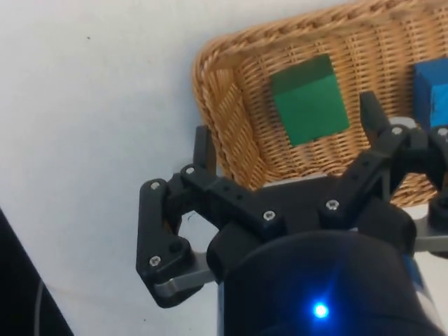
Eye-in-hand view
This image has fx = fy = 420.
**Question:** gripper aperture needed for the green block at pixel (x=309, y=99)?
Options: 3 centimetres | 5 centimetres | 2 centimetres | 9 centimetres
**Answer:** 5 centimetres

**Question:** The blue block at pixel (x=432, y=91) — depth?
Options: 20 centimetres | 53 centimetres | 33 centimetres | 87 centimetres
**Answer:** 33 centimetres

**Question:** Could you work out the distance between the green block at pixel (x=309, y=99) and the wicker basket at pixel (x=218, y=119)?
Options: 4 centimetres | 8 centimetres | 2 centimetres | 14 centimetres
**Answer:** 8 centimetres

